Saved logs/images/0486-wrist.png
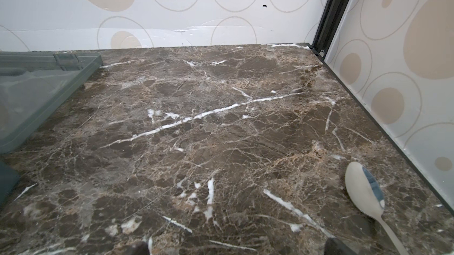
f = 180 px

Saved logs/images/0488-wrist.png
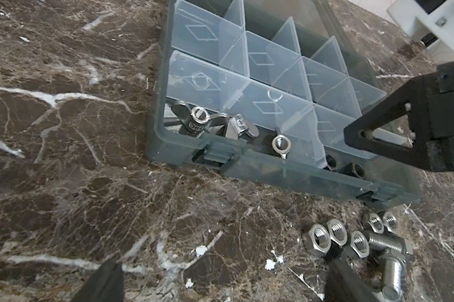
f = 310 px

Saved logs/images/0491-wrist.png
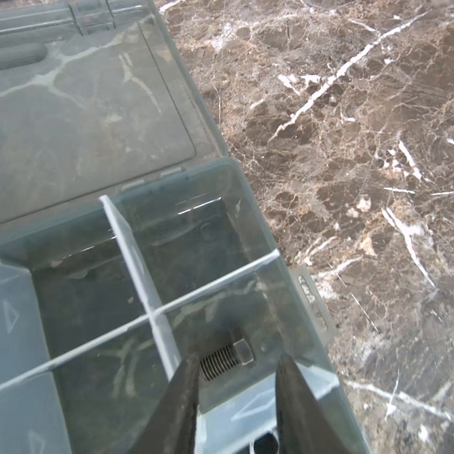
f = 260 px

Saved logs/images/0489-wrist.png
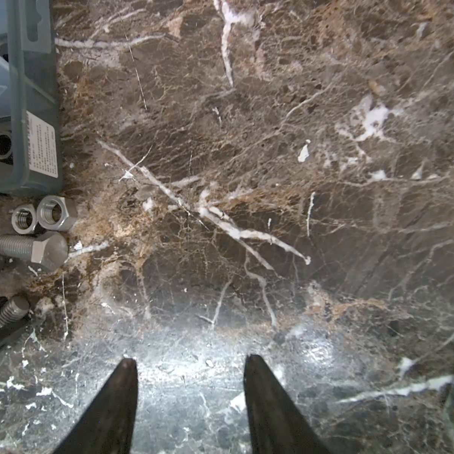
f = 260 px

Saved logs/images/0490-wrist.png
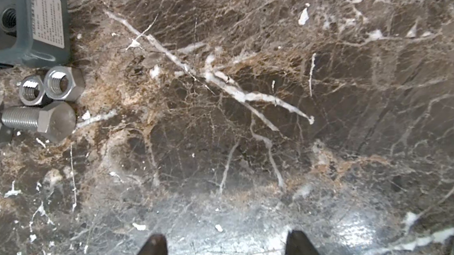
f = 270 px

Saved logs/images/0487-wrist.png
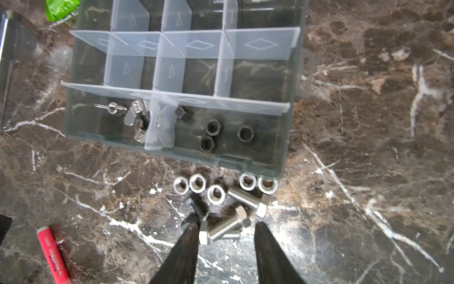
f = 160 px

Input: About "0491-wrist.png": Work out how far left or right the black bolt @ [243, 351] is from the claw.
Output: Right by 0.6 centimeters
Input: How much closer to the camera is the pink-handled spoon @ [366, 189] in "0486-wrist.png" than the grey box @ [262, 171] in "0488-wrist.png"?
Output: 8.5 centimeters
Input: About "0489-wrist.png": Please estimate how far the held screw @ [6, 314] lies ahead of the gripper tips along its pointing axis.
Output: 7.6 centimeters
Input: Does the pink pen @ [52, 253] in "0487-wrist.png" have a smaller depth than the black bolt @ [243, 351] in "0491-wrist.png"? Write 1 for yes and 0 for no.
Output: 0
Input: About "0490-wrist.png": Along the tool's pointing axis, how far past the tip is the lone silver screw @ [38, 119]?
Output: 9.7 centimeters
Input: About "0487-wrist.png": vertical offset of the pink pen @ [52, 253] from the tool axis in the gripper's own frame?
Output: Down by 19.9 centimeters
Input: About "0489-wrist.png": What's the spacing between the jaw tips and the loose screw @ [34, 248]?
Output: 13.8 centimeters
